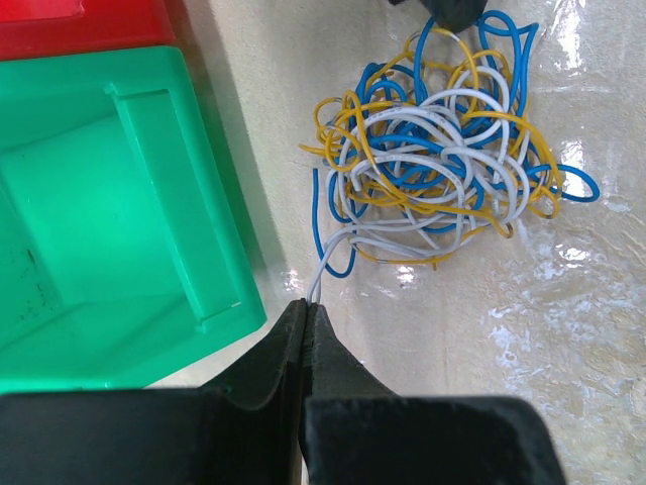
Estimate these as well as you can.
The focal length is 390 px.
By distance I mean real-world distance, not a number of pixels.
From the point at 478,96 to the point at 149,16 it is 11.9 centimetres.
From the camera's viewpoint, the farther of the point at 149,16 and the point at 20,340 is the point at 20,340.
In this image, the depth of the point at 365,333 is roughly 19.5 centimetres.
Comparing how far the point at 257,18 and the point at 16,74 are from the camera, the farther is the point at 257,18.
